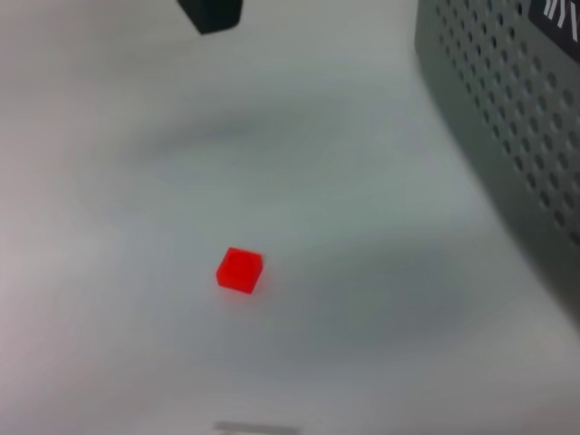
How much distance separates the camera from the small red block? No need to be exact. Reply in plain English. Roughly 9 in.
